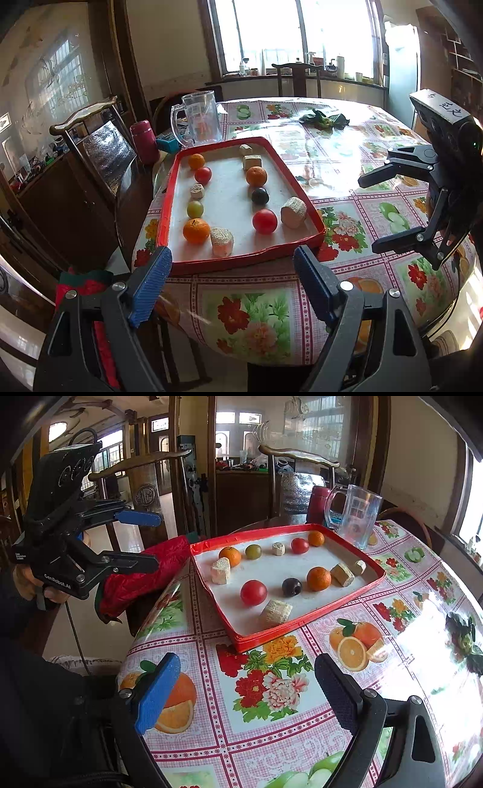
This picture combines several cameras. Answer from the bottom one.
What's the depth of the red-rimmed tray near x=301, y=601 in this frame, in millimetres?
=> 244
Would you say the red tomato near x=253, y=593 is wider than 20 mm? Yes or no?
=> yes
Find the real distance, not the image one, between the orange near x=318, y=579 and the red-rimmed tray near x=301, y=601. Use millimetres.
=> 41
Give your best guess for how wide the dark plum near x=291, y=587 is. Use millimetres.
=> 28
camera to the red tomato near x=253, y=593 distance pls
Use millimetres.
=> 218
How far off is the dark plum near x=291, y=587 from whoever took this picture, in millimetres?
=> 237
